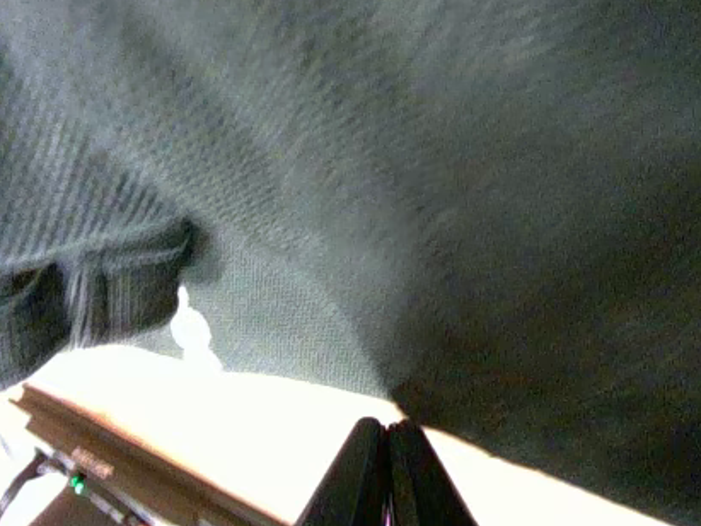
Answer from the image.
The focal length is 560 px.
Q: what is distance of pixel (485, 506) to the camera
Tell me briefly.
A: Seen from the camera, pixel (485, 506) lies at a depth of 13.6 cm.
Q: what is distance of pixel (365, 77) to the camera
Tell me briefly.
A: Seen from the camera, pixel (365, 77) lies at a depth of 6.6 cm.
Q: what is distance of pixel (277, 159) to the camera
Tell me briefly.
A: Seen from the camera, pixel (277, 159) lies at a depth of 7.9 cm.
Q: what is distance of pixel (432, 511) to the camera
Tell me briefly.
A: Seen from the camera, pixel (432, 511) lies at a depth of 6.2 cm.
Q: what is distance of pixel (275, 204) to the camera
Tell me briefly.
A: Seen from the camera, pixel (275, 204) lies at a depth of 8.6 cm.
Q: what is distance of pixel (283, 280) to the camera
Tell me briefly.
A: Seen from the camera, pixel (283, 280) lies at a depth of 10.1 cm.
